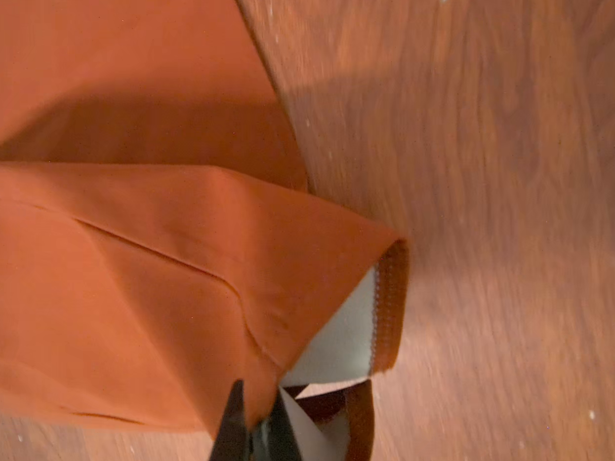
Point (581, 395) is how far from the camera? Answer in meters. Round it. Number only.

0.15

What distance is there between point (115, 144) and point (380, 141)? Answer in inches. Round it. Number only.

6

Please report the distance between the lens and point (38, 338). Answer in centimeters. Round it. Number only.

20

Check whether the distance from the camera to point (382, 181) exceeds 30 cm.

nope

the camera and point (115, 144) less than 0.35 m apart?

yep

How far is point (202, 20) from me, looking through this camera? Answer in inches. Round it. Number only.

6

